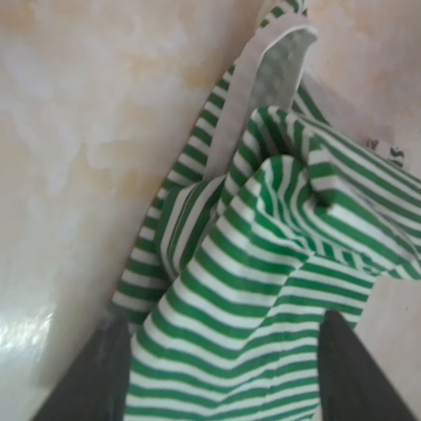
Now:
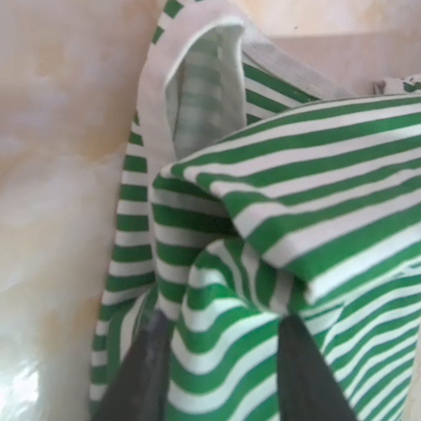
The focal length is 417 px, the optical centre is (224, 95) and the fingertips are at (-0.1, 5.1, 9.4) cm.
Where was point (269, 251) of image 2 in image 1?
[317, 179]
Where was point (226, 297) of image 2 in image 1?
[264, 202]
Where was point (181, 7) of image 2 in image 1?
[284, 13]
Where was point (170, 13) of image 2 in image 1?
[275, 14]
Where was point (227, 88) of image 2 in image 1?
[286, 81]
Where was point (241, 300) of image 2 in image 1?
[272, 208]
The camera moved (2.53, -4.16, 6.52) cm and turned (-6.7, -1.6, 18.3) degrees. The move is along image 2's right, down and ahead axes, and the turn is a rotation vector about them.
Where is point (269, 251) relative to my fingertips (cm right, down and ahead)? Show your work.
Same point in image 1: (317, 179)
Lens distortion: small
With the camera's turn undone = (317, 179) rotated by (6.7, 1.6, -18.3) degrees = (342, 96)
Parallax in y = 96 − 251 = -155 px
Pixels from centre = 96 − 95 = 1 px
Depth = (focal length × move down − pixels from centre × move ahead) ÷ parallax = (417 × (-4.16) − 1 × 6.52) ÷ (-155) = (-1734.72 − 6.52) ÷ (-155) = -1741.24 ÷ (-155) = 11.2 cm
Right of the camera ≈ 1.2 cm
Down from the camera ≈ 3.9 cm
Offset = (right, down, depth) − fingertips = (1.2, 3.9, 11.2) − (-0.1, 5.1, 9.4) = (1.3, -1.2, 1.8) cm
Between the fingers? no
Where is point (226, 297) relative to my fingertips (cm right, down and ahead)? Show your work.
Same point in image 1: (264, 202)
Lens distortion: small
With the camera's turn undone = (264, 202) rotated by (6.7, 1.6, -18.3) degrees = (298, 133)
Parallax in y = 133 − 297 = -164 px
Pixels from centre = 133 − 95 = 38 px
Depth = (focal length × move down − pixels from centre × move ahead) ÷ parallax = (417 × (-4.16) − 38 × 6.52) ÷ (-164) = (-1734.72 − 247.76) ÷ (-164) = -1982.48 ÷ (-164) = 12.1 cm
Right of the camera ≈ 0.1 cm
Down from the camera ≈ 5.5 cm
Offset = (right, down, depth) − fingertips = (0.1, 5.5, 12.1) − (-0.1, 5.1, 9.4) = (0.2, 0.4, 2.7) cm
Between the fingers? no
